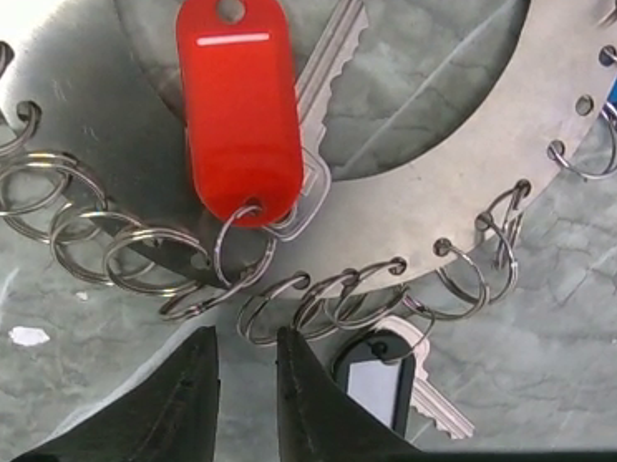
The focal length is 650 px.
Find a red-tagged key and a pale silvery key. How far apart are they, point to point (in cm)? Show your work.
Red-tagged key: pixel (234, 50), depth ≈ 12.5 cm
Pale silvery key: pixel (339, 43), depth ≈ 13.8 cm
Offset across the image ≈ 2.2 cm
Depth offset = 13.8 - 12.5 = 1.3 cm
Straight-line distance = √(offset across the image² + depth offset²) = √(2.2² + 1.3²) = 2.6 cm
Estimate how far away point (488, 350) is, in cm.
18.0
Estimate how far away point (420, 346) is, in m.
0.173
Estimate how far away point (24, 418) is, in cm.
15.5
